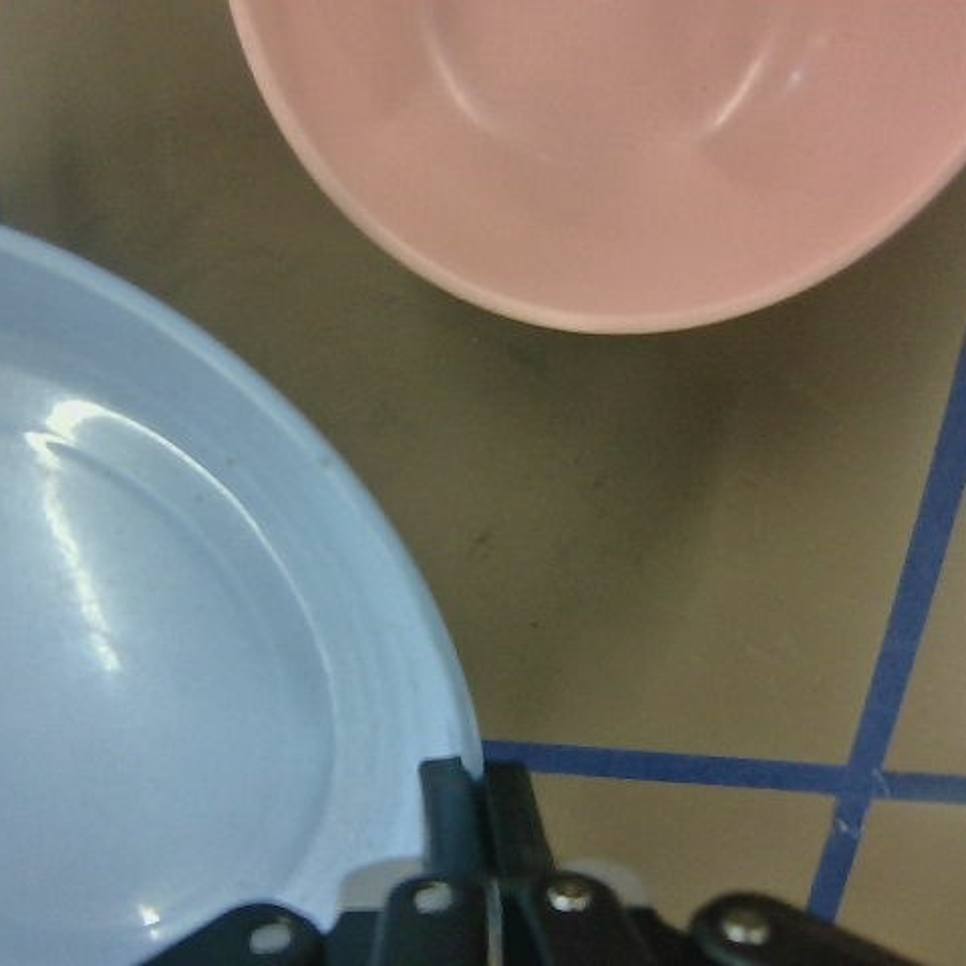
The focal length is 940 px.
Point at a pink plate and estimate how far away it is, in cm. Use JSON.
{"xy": [590, 166], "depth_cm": 19.9}
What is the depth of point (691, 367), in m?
0.226
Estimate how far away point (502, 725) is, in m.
0.263
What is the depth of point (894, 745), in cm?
26.1
